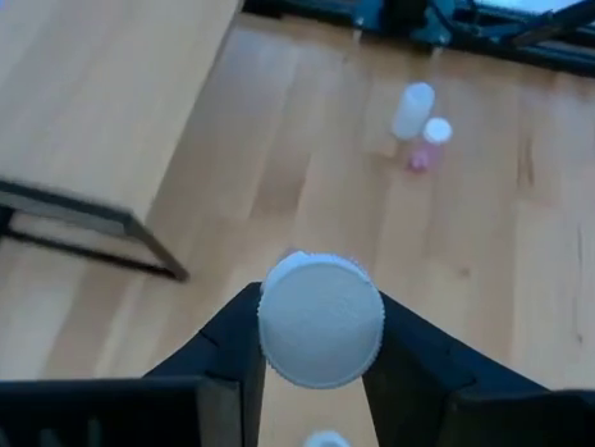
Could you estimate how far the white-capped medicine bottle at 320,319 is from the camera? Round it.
roughly 9 centimetres

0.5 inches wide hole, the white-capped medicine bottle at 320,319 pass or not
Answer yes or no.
no

